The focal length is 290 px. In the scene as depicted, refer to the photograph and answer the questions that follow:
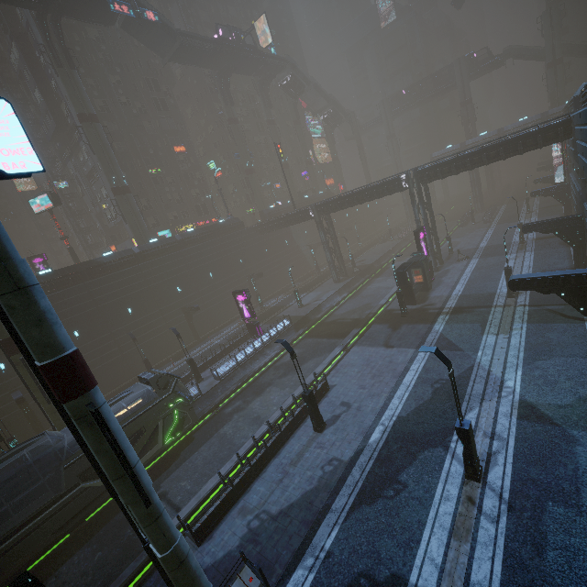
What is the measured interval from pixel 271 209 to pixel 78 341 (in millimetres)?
36179

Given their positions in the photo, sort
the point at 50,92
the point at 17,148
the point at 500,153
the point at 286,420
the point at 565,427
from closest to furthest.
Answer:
the point at 17,148 < the point at 565,427 < the point at 286,420 < the point at 500,153 < the point at 50,92

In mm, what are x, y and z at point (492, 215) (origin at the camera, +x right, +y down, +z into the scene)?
(34801, -13583, 51438)

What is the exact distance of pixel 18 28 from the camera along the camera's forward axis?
4006 centimetres

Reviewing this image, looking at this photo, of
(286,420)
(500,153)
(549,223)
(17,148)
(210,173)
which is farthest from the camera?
(210,173)

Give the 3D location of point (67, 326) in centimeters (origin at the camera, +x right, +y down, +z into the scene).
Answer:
(-2325, 344, 3019)

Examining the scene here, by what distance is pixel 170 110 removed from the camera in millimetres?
50625

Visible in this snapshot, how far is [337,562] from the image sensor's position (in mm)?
10234

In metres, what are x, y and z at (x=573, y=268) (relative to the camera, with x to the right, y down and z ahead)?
(23.67, -2.13, 24.80)

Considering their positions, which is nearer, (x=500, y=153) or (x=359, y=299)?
(x=500, y=153)

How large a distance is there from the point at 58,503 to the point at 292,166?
75469 mm

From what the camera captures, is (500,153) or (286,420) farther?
(500,153)

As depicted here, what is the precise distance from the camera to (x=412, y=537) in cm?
1024

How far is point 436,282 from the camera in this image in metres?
31.9

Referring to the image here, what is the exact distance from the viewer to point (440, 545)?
32.0ft

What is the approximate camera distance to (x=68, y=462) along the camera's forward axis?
15578mm

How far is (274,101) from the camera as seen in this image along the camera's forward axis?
71750 millimetres

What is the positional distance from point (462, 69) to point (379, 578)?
3194 inches

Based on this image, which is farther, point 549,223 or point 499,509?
point 549,223

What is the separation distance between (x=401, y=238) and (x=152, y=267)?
153 ft

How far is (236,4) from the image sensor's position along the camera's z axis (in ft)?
214

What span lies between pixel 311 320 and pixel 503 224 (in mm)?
35240

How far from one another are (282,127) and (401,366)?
7167 cm
